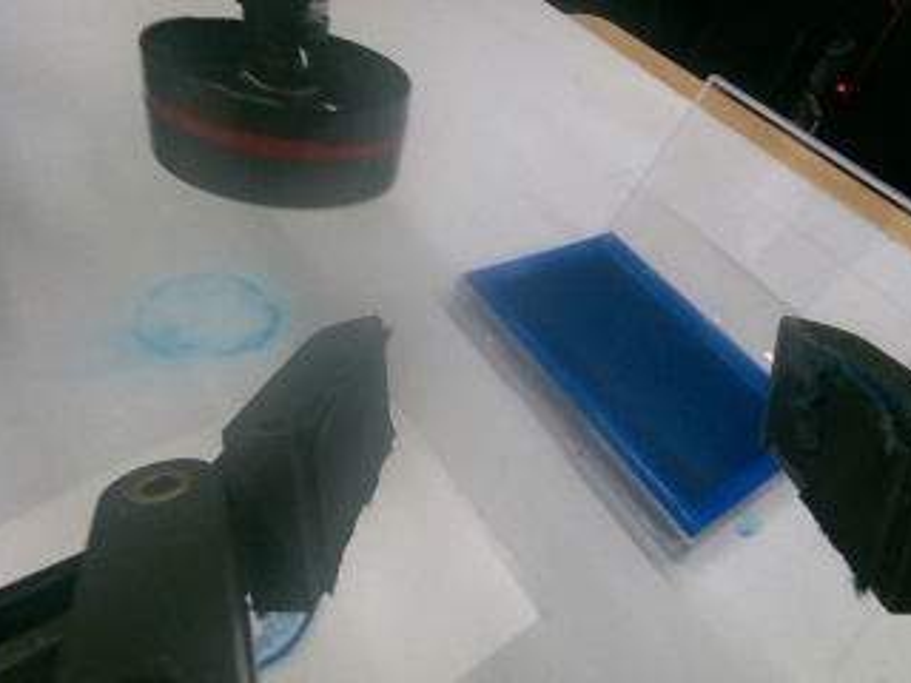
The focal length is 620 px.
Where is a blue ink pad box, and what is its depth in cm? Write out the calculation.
Pixel: (647, 374)
Edge pixels: (544, 254), (747, 493)
Apparent span = √((747 − 544)² + (493 − 254)²) = 314 px
Real span ≈ 12.9 cm
Distance from the camera = focal length × real span ÷ apparent span = 620 × 12.9 ÷ 314 = 25.5 cm
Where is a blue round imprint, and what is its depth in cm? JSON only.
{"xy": [209, 314], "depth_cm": 22.9}
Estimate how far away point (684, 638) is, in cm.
18.4
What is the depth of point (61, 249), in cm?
23.4
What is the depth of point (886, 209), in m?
0.229
